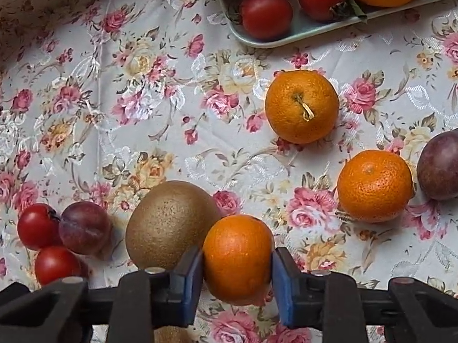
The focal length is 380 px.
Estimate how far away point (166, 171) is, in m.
0.25
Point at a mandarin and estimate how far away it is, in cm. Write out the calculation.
Pixel: (375, 184)
Edges: (375, 149), (375, 222)
Apparent size = 222 − 149 = 73 px
Actual size ≈ 3.8 cm
Depth = focal length × actual size / apparent size = 380 × 3.8 / 73 = 19.8 cm
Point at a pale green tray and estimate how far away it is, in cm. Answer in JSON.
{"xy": [304, 28], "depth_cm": 24.4}
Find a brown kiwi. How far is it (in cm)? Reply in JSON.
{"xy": [173, 219], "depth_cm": 19.4}
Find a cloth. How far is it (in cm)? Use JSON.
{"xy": [21, 41], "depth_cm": 31.9}
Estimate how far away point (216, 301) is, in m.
0.22
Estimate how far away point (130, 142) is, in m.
0.26
